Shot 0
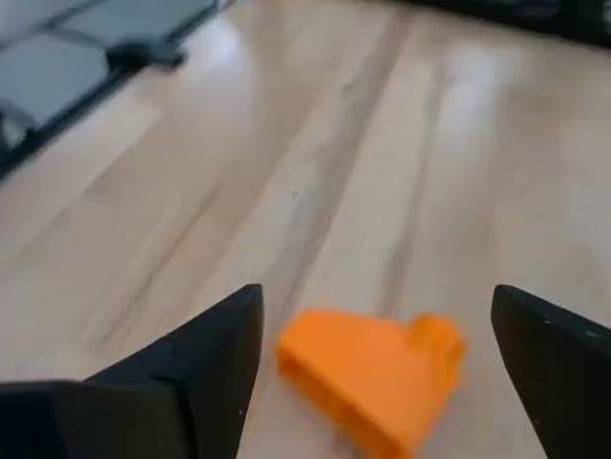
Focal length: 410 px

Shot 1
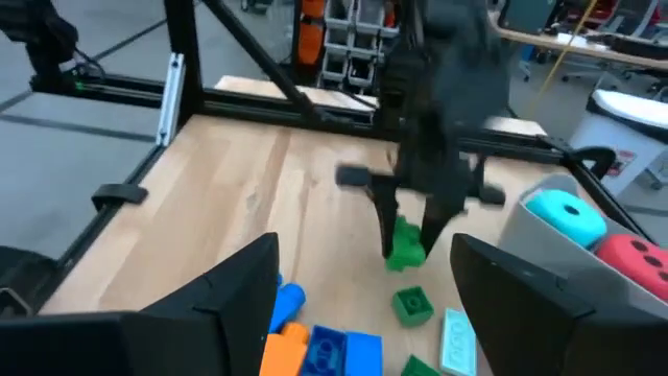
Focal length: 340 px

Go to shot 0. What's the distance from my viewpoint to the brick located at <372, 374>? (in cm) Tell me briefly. 15.5 centimeters.
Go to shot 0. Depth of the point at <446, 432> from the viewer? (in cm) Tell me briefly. Its depth is about 16.5 centimeters.
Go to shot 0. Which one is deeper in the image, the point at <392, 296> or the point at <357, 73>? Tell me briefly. My answer is the point at <357, 73>.
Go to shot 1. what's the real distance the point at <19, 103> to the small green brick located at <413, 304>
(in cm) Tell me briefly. It comes to 267.0 centimeters.
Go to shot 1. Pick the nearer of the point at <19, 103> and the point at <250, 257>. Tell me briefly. The point at <250, 257> is the nearer one.
